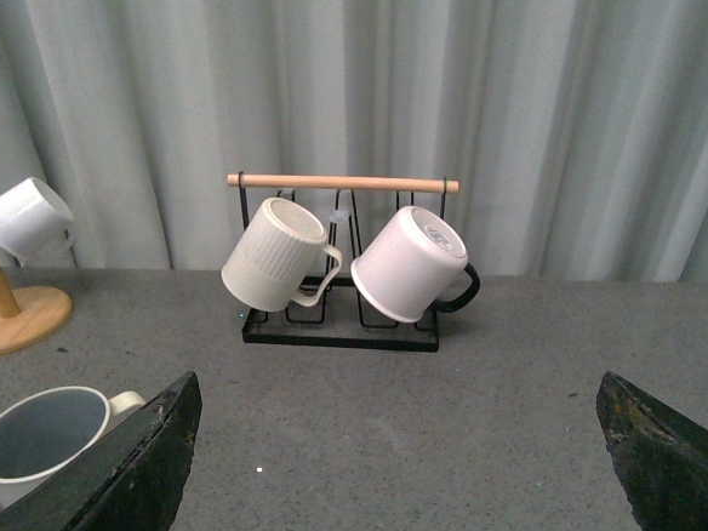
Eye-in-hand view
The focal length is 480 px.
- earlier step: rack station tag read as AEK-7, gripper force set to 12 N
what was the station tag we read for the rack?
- The rack station tag was AEK-7.
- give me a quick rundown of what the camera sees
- A grey speckled tabletop with a pale grey curtain behind it. Two light mugs are tipped on a black wire rack with a wooden top bar, and on the left there's another mug up on a wooden stand plus one standing on the table. Dark gripper fingers show at the lower left and right edges.
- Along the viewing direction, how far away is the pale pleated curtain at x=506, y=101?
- About 607mm.
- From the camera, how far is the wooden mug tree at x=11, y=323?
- About 570mm.
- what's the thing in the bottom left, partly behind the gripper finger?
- It's a white mug with a grey inside, standing upright.
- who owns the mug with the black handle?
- Can't tell from the photo.
